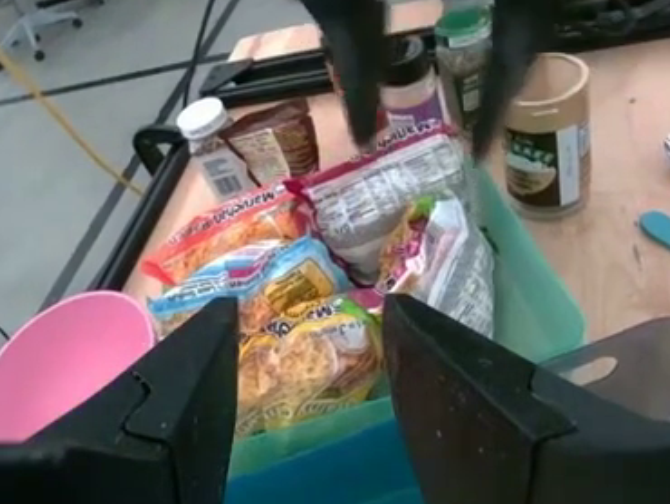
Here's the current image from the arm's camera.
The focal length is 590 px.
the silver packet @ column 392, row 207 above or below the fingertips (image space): above
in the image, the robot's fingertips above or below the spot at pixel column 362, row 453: above
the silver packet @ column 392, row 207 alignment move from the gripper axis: right: 82 mm, down: 75 mm
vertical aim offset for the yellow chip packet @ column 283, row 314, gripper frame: down: 124 mm
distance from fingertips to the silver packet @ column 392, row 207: 293 mm
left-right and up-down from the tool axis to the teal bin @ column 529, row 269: right: 163 mm, down: 103 mm
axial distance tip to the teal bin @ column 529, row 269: 235 mm
